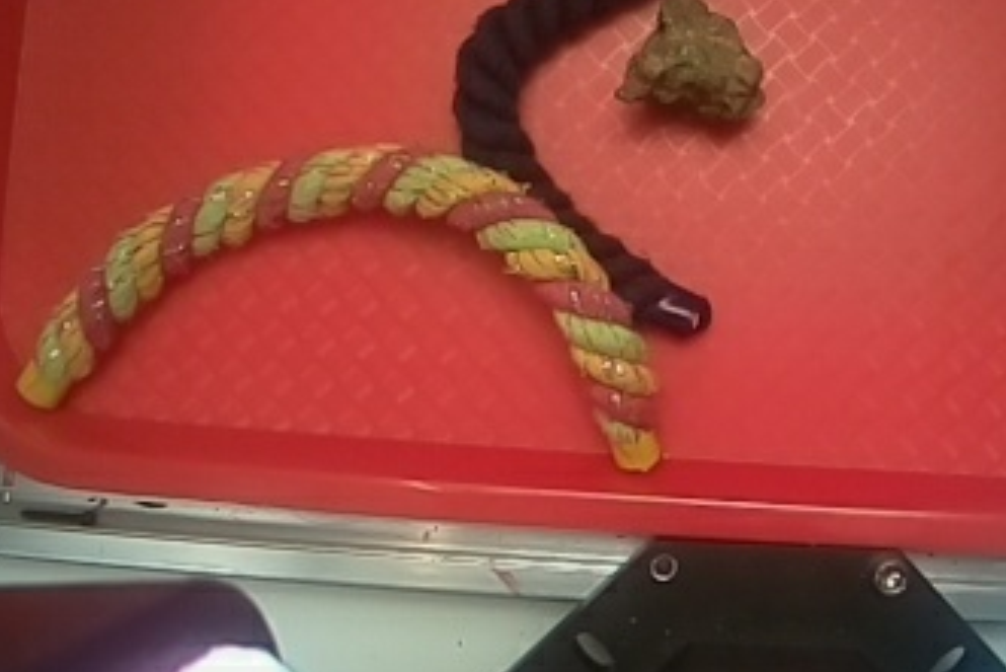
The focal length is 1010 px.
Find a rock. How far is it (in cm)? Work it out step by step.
Position in the image: (694, 62)
Endpoints: (641, 39), (765, 80)
Apparent size = sqrt((765 - 641)^2 + (80 - 39)^2) = 131 px
Physical size ≈ 3.3 cm
Distance = focal length * physical size / apparent size = 1010 * 3.3 / 131 = 25.4 cm
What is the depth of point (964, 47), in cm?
27.9
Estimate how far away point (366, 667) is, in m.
0.275
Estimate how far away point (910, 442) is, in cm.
27.2
